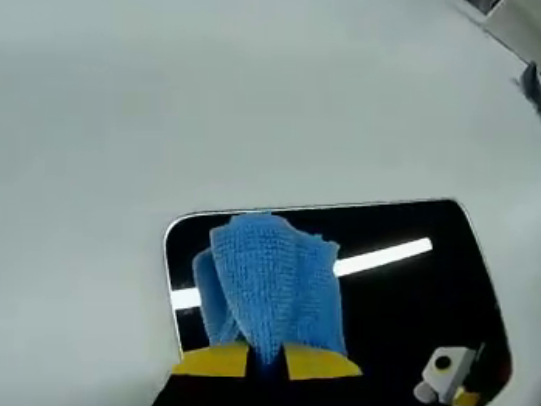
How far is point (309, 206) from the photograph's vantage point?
0.182 meters

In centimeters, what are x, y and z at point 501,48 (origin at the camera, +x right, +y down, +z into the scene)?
(78.3, -52.2, 81.3)

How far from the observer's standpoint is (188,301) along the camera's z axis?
5.19 inches

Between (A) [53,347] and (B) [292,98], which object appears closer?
(A) [53,347]

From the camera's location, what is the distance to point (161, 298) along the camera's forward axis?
131 mm

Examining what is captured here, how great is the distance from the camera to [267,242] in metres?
0.134

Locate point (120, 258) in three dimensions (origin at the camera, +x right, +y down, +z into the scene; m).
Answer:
(-0.066, 0.024, 0.132)

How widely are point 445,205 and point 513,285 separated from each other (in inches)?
4.56

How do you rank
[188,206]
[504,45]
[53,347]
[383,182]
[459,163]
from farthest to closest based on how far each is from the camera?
1. [504,45]
2. [459,163]
3. [383,182]
4. [188,206]
5. [53,347]

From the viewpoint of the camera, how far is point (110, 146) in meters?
0.155

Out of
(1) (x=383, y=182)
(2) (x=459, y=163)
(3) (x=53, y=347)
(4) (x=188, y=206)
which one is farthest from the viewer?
(2) (x=459, y=163)

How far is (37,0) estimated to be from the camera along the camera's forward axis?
0.185 metres

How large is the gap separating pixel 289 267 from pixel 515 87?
814 millimetres

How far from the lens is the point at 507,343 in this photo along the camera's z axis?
0.197 meters

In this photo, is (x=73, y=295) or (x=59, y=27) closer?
(x=73, y=295)

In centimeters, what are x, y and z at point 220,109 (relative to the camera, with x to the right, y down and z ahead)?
(-3.0, -5.8, 19.4)

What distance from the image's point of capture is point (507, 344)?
0.196 m

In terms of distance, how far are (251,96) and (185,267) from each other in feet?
0.406

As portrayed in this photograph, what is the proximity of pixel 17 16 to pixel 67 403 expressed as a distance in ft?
0.890

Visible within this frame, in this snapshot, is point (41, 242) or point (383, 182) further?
point (383, 182)

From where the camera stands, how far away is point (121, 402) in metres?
0.104

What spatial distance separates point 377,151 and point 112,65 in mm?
194

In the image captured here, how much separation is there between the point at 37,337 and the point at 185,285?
0.231 ft
